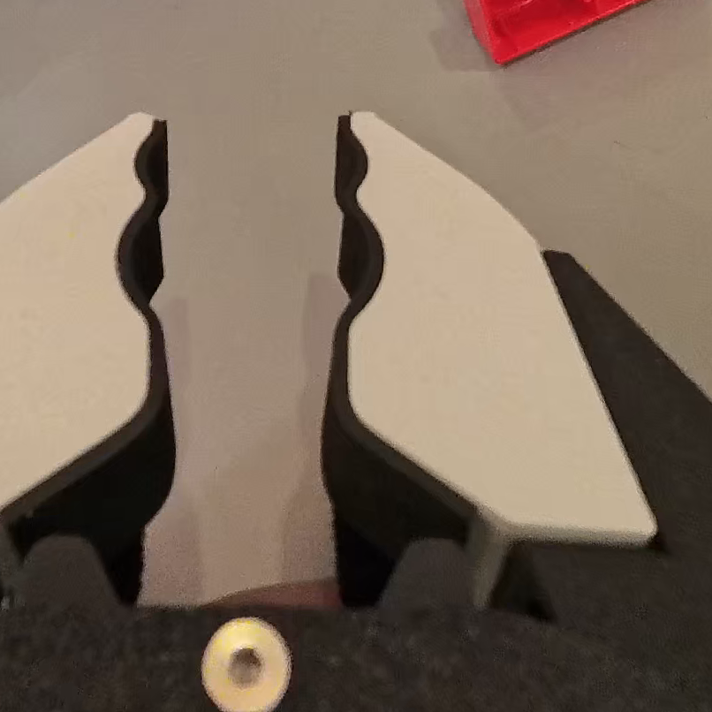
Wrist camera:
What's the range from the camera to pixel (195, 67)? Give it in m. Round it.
0.24 metres
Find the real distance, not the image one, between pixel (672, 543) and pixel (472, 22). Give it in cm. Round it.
18 centimetres
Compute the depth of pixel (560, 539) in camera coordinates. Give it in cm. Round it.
7 centimetres
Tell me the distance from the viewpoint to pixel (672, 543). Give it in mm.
72 millimetres
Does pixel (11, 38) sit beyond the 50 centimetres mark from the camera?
No
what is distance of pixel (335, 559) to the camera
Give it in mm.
177 millimetres
